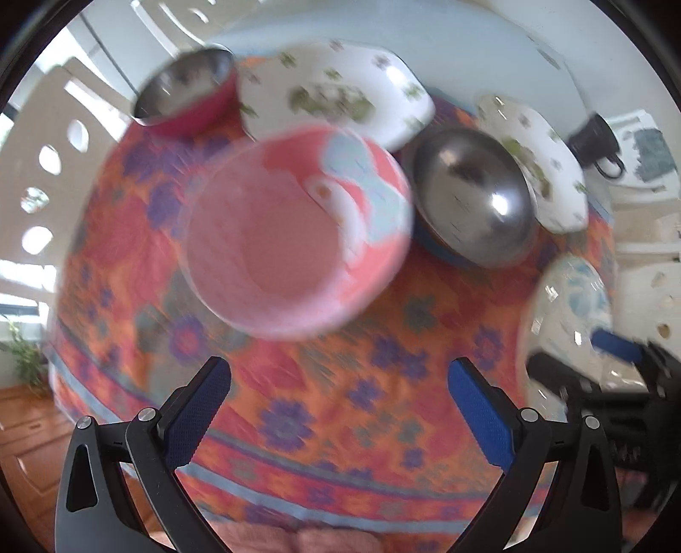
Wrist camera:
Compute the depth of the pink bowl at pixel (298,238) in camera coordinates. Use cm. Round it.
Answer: Roughly 19 cm from the viewpoint.
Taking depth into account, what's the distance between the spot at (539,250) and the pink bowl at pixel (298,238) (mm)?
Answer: About 238 mm.
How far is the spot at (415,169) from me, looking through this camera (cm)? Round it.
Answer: 16 cm.
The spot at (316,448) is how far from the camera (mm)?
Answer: Approximately 178 mm.
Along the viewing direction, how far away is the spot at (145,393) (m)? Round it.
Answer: About 0.17 m.
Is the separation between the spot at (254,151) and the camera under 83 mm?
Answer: no
